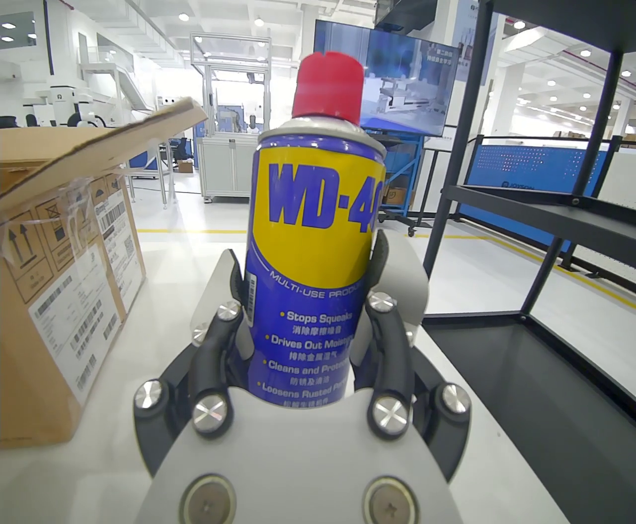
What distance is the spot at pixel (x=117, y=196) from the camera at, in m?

Approximately 0.263 m.

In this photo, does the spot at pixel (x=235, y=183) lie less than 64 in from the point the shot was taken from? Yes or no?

No.

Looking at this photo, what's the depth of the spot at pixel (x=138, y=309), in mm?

289 mm from the camera.

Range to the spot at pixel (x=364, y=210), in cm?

It's about 9.1 cm away.

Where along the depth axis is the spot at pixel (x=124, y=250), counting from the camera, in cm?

Estimated at 28.0 cm.

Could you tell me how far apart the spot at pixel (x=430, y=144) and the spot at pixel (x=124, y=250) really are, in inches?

Somewhere around 146.4 in.

